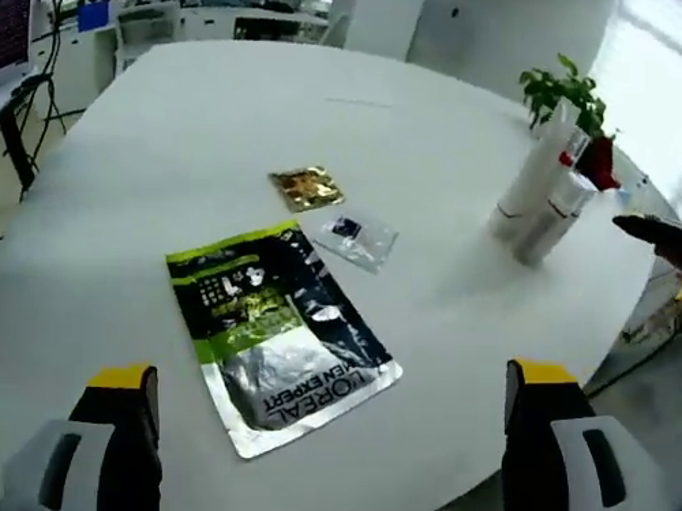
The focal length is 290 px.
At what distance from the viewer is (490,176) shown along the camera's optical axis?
43.9 centimetres

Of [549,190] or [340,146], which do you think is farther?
[340,146]

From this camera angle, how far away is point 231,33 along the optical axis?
1.579 metres

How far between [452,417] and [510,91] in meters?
3.028

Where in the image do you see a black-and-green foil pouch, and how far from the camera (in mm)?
[278, 337], 185 mm

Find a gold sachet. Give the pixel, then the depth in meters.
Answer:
(304, 187), 0.294 meters

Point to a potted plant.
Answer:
(564, 90)

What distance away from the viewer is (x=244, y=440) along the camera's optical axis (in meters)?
0.137

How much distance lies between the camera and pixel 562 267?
1.074 feet

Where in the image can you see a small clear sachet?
(353,235)

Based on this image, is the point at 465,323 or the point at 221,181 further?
the point at 221,181

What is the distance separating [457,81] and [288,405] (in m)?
1.421

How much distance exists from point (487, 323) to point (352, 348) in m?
0.133

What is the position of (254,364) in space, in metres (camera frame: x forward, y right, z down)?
(0.168, -0.054, 0.070)

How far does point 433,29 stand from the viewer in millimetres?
2639

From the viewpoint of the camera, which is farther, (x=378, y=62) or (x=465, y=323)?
(x=378, y=62)

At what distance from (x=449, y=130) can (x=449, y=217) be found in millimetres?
317

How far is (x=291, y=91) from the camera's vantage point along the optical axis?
0.474m

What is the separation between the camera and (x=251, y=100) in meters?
0.418

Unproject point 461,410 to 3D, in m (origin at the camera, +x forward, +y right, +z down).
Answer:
(0.179, 0.089, 0.116)

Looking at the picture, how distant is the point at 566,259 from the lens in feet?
1.134
